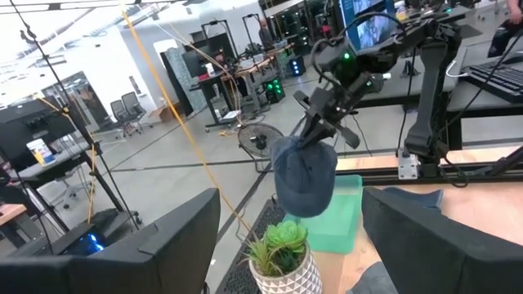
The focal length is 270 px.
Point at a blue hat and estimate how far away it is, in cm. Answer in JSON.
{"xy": [304, 167], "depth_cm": 58.4}
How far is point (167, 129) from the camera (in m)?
6.288
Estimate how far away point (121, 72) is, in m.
6.006
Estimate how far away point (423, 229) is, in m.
0.069
